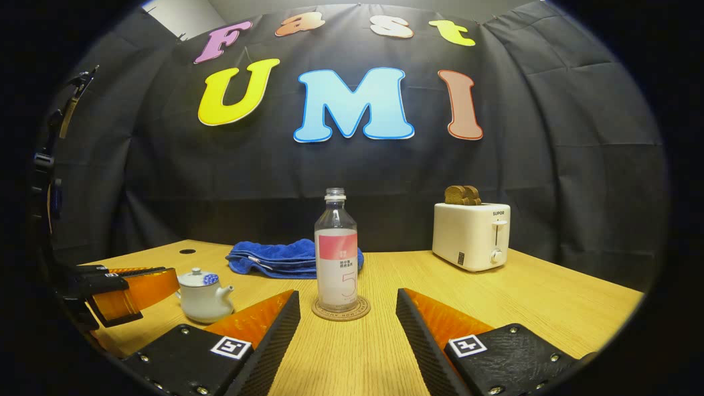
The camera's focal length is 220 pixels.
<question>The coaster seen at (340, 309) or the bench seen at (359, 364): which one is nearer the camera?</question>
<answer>the bench</answer>
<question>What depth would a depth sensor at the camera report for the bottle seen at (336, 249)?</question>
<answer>10.2 in</answer>
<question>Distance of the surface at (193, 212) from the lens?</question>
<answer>24.1 in</answer>
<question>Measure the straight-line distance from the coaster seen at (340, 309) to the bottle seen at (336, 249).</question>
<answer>4.0 in</answer>
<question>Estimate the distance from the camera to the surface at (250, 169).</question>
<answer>24.3 in</answer>
